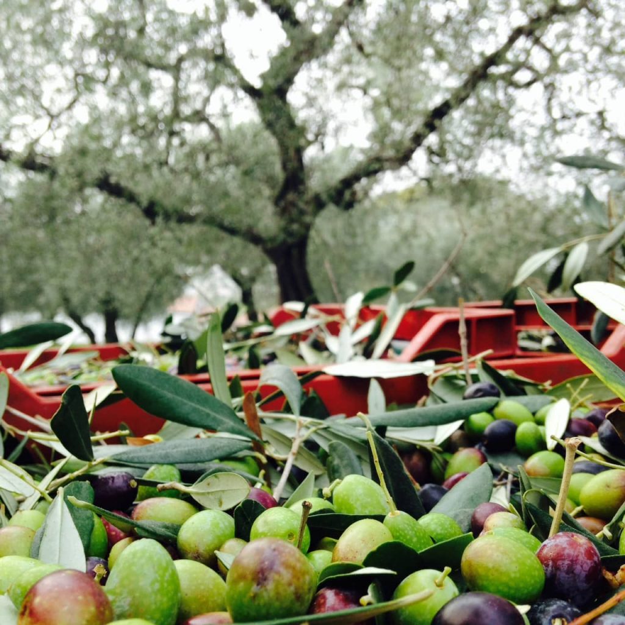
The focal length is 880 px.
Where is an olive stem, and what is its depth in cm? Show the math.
Pixel: (565, 483)
Endpoints: (550, 538), (575, 436)
Size in pixels = √((575 − 550)² + (538 − 436)²) = 105 px
True size ≈ 2.8 cm
Depth = focal length × true size / size in pixels = 880 × 2.8 / 105 = 23.5 cm
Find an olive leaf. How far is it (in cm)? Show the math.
Pixel: (177, 399)
Endpoints: (111, 372), (256, 437)
Size in pixels = √((256 − 111)² + (437 − 372)²) = 159 px
True size ≈ 6.0 cm
Depth = focal length × true size / size in pixels = 880 × 6.0 / 159 = 33.2 cm
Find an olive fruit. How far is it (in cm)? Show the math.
Pixel: (502, 569)
Endpoints: (464, 552), (543, 586)
Size in pixels = √((543 − 464)² + (586 − 552)²) = 86 px
True size ≈ 2.3 cm
Depth = focal length × true size / size in pixels = 880 × 2.3 / 86 = 23.5 cm
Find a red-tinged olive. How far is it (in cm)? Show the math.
Pixel: (114, 491)
Endpoints: (94, 493), (138, 487)
Size in pixels = √((138 − 94)² + (493 − 487)²) = 44 px
True size ≈ 1.5 cm
Depth = focal length × true size / size in pixels = 880 × 1.5 / 44 = 30.0 cm
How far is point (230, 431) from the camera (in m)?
0.336
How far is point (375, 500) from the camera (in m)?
0.270
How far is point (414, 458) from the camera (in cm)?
35.8
